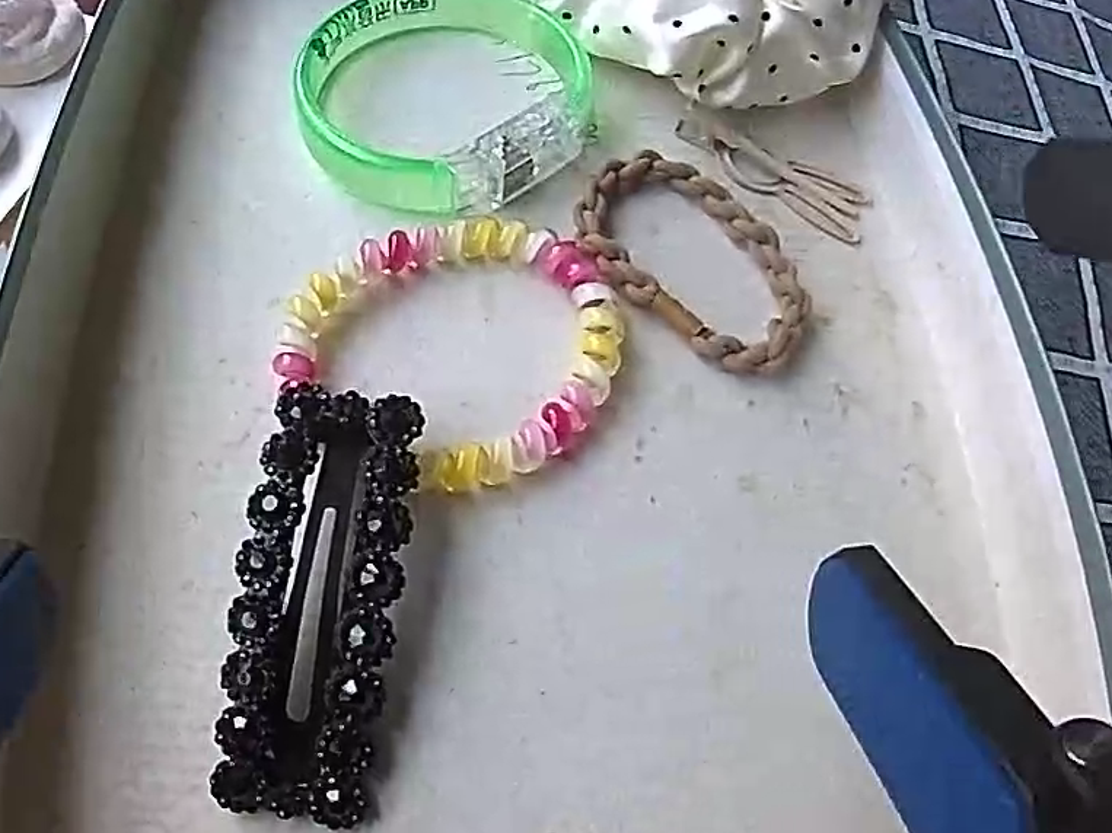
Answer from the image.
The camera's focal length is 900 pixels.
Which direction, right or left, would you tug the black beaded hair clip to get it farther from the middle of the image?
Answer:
left
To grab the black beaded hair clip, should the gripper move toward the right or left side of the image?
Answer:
left
